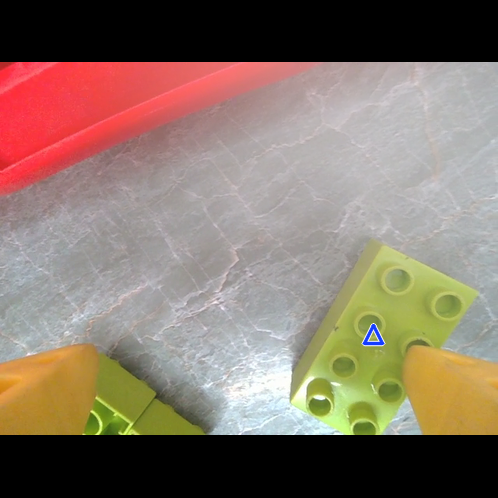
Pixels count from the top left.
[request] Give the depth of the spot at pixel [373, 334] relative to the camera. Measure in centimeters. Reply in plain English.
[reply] Somewhere near 9.7 centimeters.
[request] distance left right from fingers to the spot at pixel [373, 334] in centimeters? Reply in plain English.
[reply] Should be 3.9 centimeters right.
